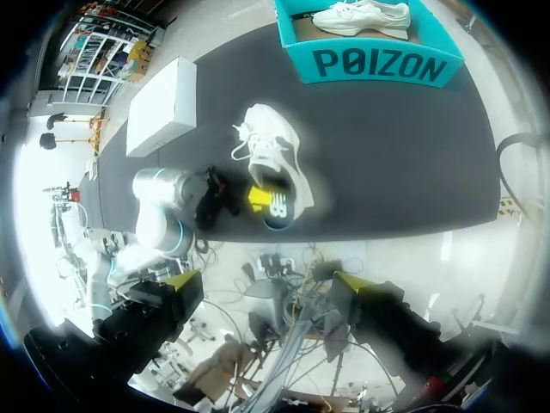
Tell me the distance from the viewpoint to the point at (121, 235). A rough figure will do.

2.47 metres.

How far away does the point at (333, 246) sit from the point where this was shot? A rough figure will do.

1.06 metres.

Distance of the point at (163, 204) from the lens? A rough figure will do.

0.37 metres.

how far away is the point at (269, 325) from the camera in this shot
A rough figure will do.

1.08 metres.

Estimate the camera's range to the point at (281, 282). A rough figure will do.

1.21 metres.

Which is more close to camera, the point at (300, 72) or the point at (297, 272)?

The point at (300, 72).

